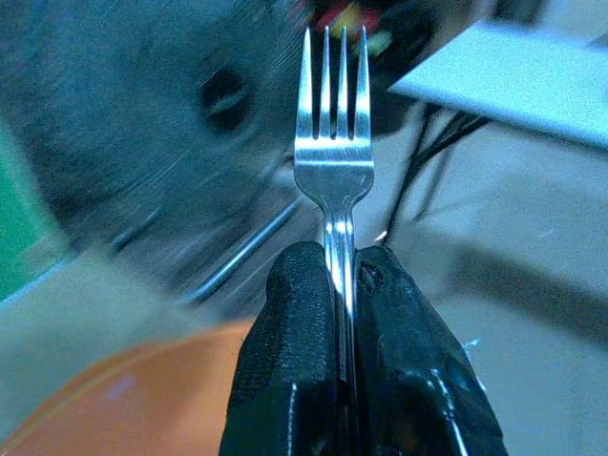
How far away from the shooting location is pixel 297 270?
7.8 centimetres

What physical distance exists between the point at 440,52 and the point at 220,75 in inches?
18.60

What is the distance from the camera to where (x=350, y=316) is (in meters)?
0.078

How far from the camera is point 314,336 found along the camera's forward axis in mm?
62

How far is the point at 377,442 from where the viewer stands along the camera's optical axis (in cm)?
6.0

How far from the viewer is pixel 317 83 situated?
147mm

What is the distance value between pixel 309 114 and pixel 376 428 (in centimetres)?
9.7

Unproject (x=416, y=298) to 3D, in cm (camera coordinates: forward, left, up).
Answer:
(7.0, -2.0, -1.3)

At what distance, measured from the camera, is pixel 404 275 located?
0.257 feet

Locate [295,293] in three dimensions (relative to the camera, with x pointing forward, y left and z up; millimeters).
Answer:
(71, 2, -12)

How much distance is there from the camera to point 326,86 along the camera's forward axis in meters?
0.134

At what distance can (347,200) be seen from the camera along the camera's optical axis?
0.110 m

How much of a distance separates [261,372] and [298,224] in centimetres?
75.3

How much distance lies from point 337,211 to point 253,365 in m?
0.056

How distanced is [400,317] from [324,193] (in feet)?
0.178

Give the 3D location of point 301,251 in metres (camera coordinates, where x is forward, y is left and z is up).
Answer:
(0.088, 0.001, -0.005)

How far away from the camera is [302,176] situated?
0.117 metres
